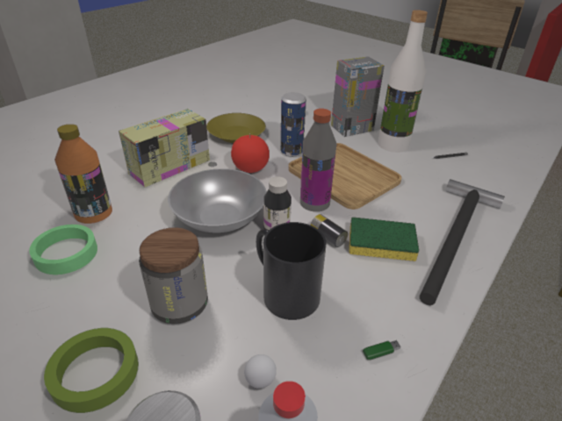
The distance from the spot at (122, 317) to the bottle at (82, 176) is 25.3 centimetres.
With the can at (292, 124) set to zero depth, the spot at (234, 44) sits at 67.4 centimetres.
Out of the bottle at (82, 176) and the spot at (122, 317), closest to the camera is the spot at (122, 317).
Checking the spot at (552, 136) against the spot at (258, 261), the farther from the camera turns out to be the spot at (552, 136).
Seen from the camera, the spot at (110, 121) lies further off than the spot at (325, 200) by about 28.2 centimetres.
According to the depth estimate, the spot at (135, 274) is 69.6 centimetres from the camera.
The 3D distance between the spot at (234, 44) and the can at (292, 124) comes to 81.9 centimetres.
